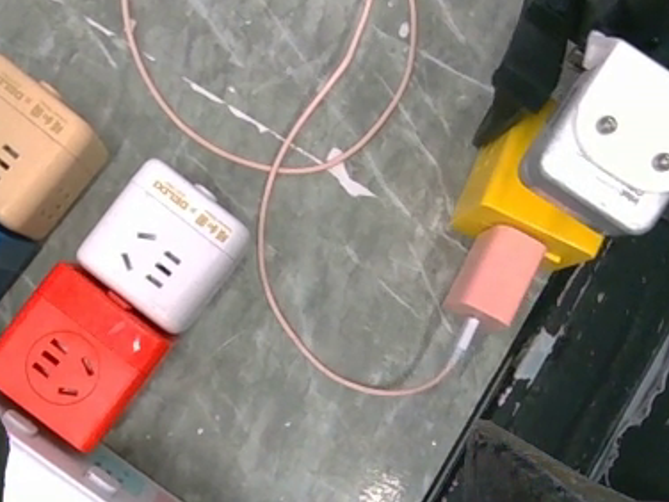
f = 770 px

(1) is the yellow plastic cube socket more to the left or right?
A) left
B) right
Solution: B) right
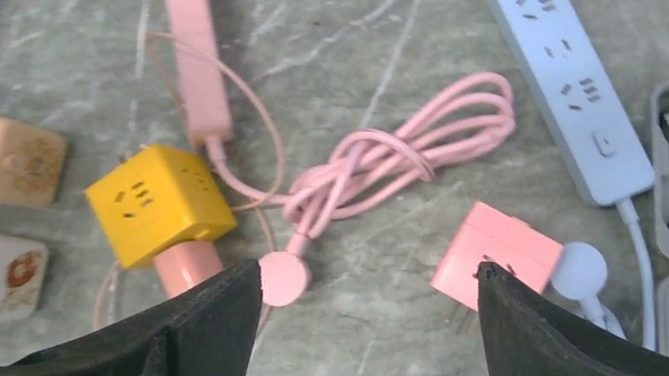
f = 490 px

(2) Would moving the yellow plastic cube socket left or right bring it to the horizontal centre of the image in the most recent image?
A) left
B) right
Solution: B) right
